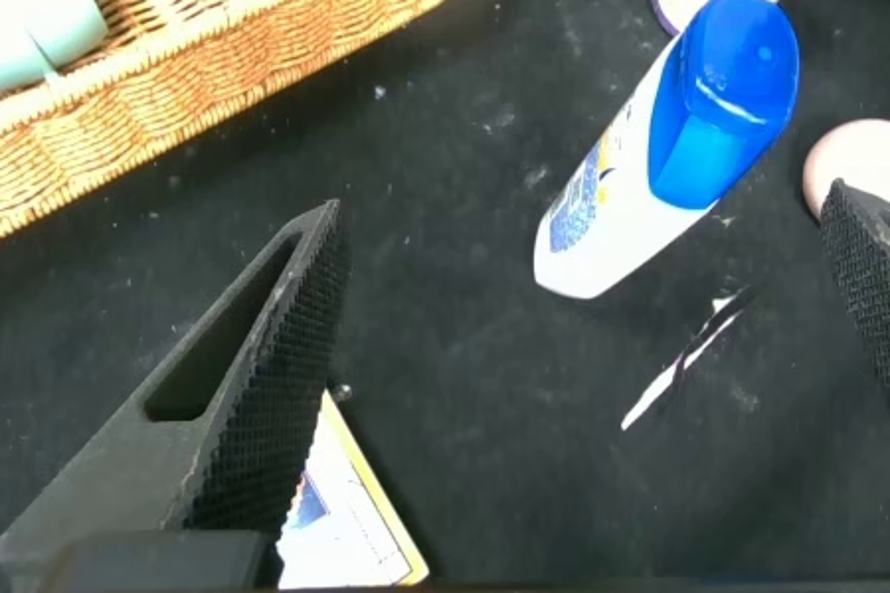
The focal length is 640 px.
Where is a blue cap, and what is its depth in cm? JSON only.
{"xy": [732, 66], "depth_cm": 16.6}
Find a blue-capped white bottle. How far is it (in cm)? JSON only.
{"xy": [701, 119], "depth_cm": 16.7}
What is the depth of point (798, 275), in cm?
34.6
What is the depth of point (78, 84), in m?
0.219
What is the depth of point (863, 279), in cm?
11.5
